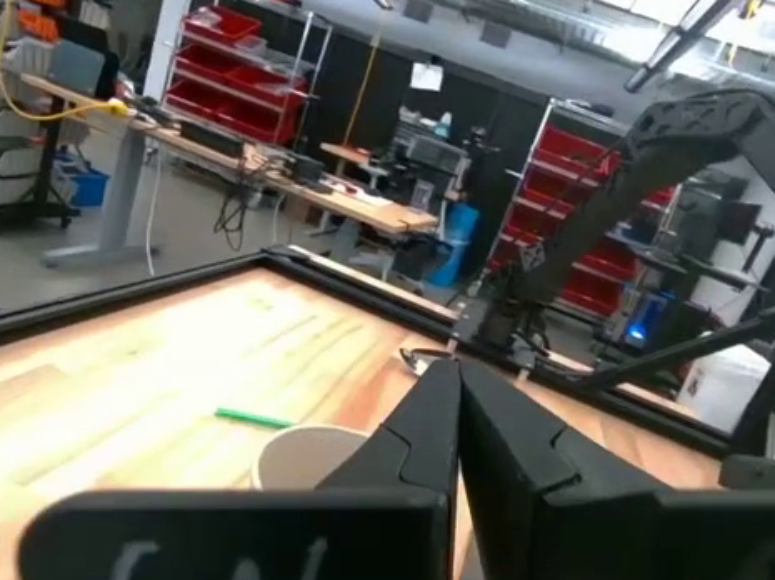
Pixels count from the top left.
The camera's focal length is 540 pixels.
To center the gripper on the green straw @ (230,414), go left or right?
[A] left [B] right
[A]

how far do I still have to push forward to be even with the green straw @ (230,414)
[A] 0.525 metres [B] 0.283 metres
[B]

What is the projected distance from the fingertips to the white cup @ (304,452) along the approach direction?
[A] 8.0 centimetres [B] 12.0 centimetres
[B]

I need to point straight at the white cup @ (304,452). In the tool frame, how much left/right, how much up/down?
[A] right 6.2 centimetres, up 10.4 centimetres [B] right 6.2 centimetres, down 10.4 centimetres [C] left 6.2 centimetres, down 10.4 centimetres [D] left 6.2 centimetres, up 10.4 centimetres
[C]

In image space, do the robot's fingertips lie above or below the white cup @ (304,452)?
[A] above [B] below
[A]

